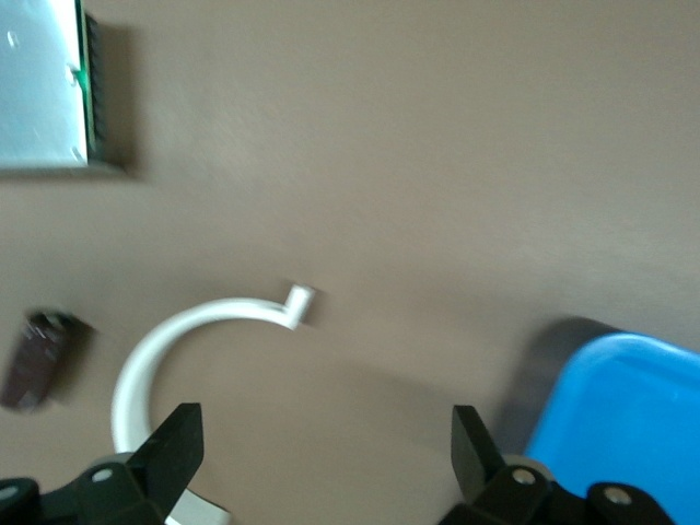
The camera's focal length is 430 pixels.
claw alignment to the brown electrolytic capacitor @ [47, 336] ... Left by 7.3 inches, up by 0.3 inches
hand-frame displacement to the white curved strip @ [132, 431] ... Left by 5.4 inches, down by 2.2 inches, forward by 4.3 inches
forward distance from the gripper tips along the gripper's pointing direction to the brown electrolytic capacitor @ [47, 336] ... 4.1 inches
